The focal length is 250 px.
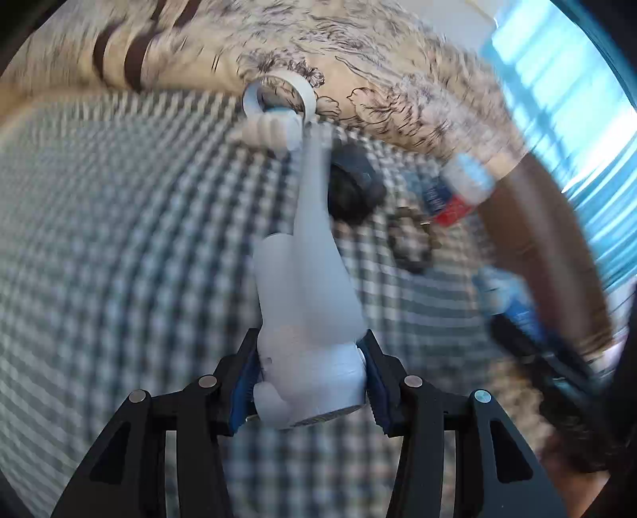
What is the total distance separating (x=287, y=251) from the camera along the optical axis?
0.366ft

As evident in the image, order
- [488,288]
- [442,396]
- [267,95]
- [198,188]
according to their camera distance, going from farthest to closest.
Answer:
[267,95]
[198,188]
[488,288]
[442,396]

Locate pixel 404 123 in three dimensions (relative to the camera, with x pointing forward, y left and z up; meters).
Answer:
(0.287, -0.138, 0.216)

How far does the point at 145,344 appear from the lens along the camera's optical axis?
12.1cm

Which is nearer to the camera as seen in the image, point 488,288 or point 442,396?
point 442,396

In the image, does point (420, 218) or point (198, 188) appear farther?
point (420, 218)

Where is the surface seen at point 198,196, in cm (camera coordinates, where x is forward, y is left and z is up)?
(18.1, 9.1, 6.3)

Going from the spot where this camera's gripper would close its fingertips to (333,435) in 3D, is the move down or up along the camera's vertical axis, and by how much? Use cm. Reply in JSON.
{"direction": "down", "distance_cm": 6.8}

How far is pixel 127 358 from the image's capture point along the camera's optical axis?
113 mm

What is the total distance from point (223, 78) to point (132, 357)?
0.310 meters

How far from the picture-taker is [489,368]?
0.199 meters

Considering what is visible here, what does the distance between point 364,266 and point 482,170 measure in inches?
8.04

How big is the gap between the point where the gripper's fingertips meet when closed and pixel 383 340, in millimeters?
74

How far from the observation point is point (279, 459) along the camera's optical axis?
11.5cm

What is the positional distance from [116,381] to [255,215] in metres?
0.161

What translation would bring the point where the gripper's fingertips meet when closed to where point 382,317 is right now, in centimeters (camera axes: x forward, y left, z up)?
(5.4, -5.8, 0.0)

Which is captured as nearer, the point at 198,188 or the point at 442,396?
the point at 442,396

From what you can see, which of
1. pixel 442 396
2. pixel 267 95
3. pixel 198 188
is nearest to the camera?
pixel 442 396

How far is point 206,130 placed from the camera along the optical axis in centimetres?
22.0

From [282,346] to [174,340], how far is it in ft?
0.276

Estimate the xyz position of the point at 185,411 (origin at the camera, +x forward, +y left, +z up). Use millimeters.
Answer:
(60, 38, -42)

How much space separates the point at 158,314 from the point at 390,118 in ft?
1.168

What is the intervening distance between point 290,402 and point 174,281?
0.371 ft

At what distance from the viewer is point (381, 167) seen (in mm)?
276

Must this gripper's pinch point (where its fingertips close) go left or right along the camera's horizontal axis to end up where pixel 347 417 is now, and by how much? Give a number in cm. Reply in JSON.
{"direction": "right", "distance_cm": 2.6}

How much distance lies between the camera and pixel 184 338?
0.434 feet

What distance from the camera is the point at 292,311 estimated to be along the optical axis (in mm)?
96
